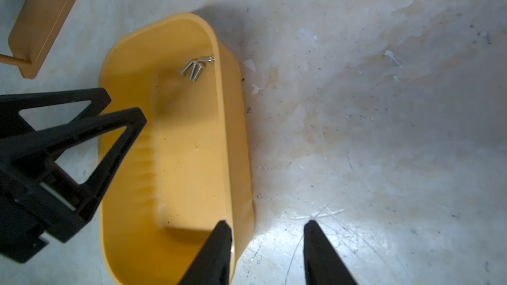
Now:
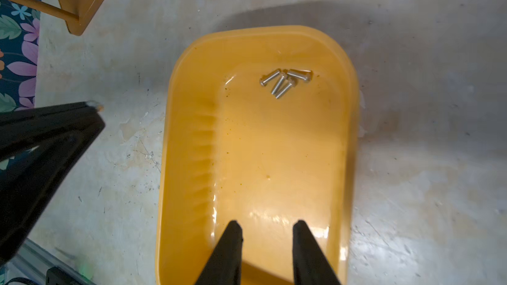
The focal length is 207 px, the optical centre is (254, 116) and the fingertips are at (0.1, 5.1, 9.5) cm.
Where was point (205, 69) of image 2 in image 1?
[131, 69]
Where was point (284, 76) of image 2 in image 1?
[196, 62]
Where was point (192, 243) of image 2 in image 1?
[139, 222]
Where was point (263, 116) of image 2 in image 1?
[187, 99]
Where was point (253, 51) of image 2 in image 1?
[163, 45]
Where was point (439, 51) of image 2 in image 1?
[292, 18]
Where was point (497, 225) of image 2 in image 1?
[349, 126]
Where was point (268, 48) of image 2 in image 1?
[174, 41]
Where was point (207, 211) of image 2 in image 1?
[153, 195]
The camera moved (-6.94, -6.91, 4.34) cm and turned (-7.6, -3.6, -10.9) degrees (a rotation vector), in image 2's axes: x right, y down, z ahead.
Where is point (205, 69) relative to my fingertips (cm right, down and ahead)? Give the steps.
Match in image 1: (131, 69)
Lens distortion: small
Corrected for the turn = (131, 69) rotated by (7.6, 3.6, 10.9) degrees = (156, 19)
Disparity in y = 19 - 69 = -50 px
Pixels from centre = 19 - 116 = -97 px
Depth = (focal length * move down - pixels from centre * move ahead) / disparity = (207 * (-6.91) - (-97) * 4.34) / (-50) = (-1430.37 - (-420.98)) / (-50) = -1009.39 / (-50) = 20.2 cm
Right of the camera: about -4.8 cm
Down from the camera: about -4.3 cm
Offset = (right, down, depth) - fingertips = (-4.8, -4.3, 20.2) - (0.1, 5.1, 9.5) = (-4.9, -9.4, 10.7) cm
Is that point where the fingertips would close? no
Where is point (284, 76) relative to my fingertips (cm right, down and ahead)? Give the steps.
Match in image 1: (196, 62)
Lens distortion: small
Corrected for the turn = (196, 62) rotated by (7.6, 3.6, 10.9) degrees = (222, 23)
Disparity in x = 222 - 284 = -62 px
Pixels from centre = 222 - 254 = -32 px
Depth = (focal length * move right - pixels from centre * move ahead) / disparity = (207 * (-6.94) - (-32) * 4.34) / (-62) = (-1436.58 - (-138.88)) / (-62) = -1297.7 / (-62) = 20.9 cm
Right of the camera: about 3.1 cm
Down from the camera: about -3.8 cm
Offset = (right, down, depth) - fingertips = (3.1, -3.8, 20.9) - (0.1, 5.1, 9.5) = (3.0, -8.9, 11.4) cm
Is that point where the fingertips would close? no
